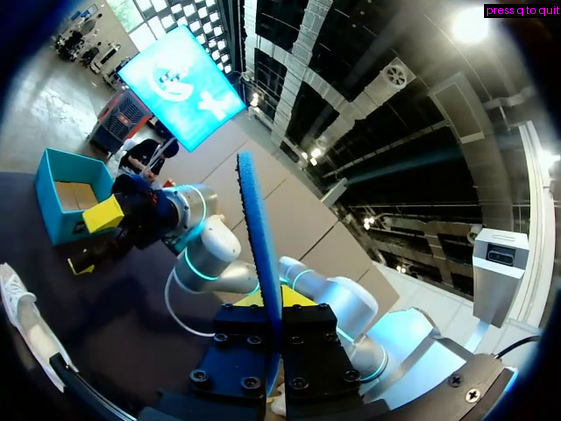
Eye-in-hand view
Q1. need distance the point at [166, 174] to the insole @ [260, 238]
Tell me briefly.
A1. My estimate is 2.71 m.

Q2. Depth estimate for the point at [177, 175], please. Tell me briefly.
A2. I'd estimate 2.21 m.

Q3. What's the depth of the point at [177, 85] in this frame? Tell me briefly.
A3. Around 1.01 m.

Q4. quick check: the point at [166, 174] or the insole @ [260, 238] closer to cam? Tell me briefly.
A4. It looks like the insole @ [260, 238] is nearer.

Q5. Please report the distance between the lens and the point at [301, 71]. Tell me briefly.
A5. About 4.15 m.

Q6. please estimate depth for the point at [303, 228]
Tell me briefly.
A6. The camera is 2.09 m from the point at [303, 228].

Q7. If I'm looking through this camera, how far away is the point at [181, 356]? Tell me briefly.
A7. The depth is 0.41 m.

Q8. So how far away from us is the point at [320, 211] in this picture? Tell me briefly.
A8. It's 2.12 m away.

